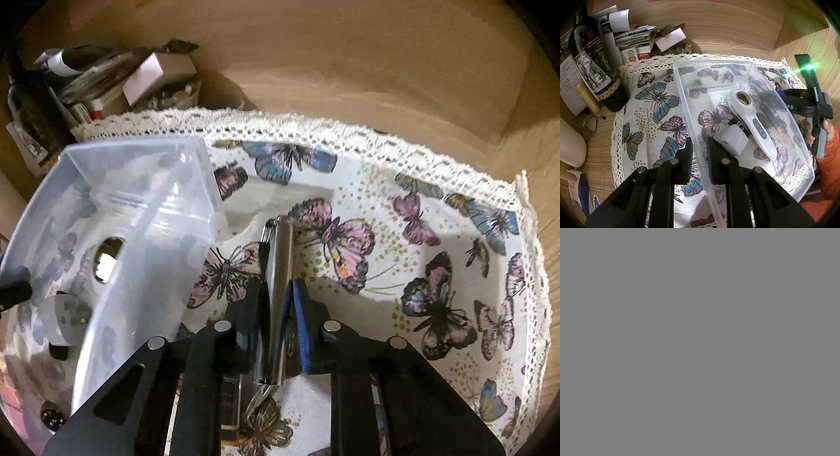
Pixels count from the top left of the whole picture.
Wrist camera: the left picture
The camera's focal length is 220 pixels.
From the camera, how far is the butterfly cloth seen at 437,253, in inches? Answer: 5.4 inches
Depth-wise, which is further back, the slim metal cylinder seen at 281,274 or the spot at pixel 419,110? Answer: The spot at pixel 419,110
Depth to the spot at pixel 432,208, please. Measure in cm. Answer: 15.9 centimeters
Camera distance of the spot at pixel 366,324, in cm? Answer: 11.8 centimeters
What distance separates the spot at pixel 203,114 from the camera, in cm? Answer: 18.4 centimeters
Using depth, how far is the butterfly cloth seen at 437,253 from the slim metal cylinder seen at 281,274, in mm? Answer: 128 millimeters
